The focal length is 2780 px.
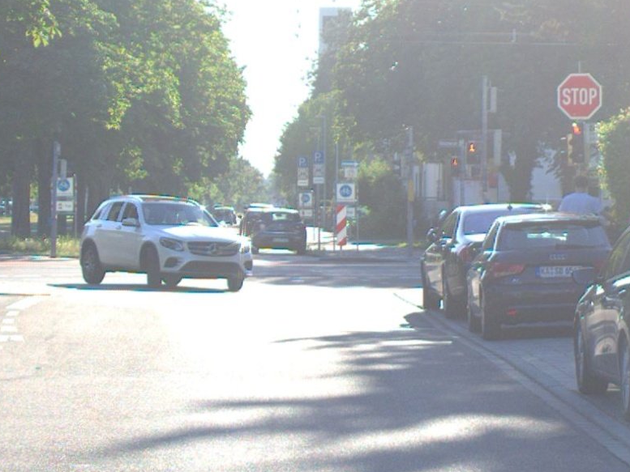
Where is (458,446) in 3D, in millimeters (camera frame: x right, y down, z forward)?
(940, 1375, 18243)

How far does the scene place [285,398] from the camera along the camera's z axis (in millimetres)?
21810

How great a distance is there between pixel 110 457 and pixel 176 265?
33.0 m

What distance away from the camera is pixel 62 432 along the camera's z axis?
1875cm

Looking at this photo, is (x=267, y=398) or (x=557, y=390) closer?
(x=267, y=398)

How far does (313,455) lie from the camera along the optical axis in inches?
686

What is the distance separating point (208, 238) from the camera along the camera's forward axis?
49.7 meters

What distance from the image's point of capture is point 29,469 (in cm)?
1613

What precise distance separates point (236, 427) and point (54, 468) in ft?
10.1

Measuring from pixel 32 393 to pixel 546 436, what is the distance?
4.68 meters

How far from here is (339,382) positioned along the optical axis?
2401 cm

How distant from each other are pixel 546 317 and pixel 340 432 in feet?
39.2

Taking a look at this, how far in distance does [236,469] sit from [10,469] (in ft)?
4.45

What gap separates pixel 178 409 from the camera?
20.6 m

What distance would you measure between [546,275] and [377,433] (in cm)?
1180

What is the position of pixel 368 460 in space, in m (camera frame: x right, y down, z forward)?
(0.33, 1.38, 17.22)

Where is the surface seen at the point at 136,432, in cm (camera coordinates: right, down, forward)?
(-121, 132, 1877)

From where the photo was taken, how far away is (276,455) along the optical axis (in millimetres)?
17296

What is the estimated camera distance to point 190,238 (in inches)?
1963
